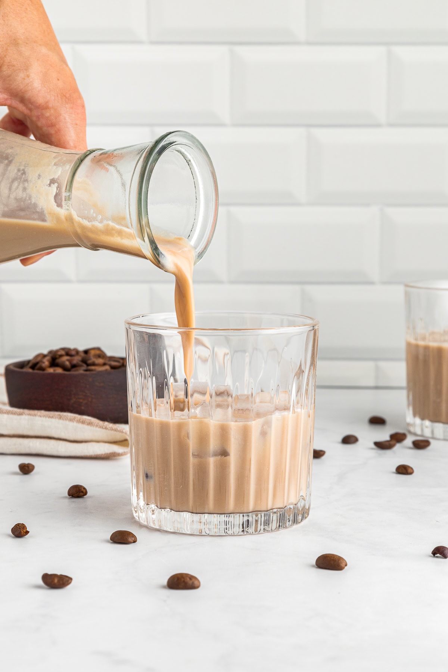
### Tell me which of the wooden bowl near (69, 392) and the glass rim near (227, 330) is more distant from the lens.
the wooden bowl

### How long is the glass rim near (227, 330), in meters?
0.082 m

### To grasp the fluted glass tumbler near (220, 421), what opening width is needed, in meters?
0.077 m

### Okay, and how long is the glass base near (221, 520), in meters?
0.071 m

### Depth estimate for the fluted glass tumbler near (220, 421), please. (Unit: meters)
0.472 m

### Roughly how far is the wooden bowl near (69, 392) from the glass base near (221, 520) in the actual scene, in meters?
0.207 m

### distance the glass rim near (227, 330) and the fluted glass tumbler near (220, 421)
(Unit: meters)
0.038 m

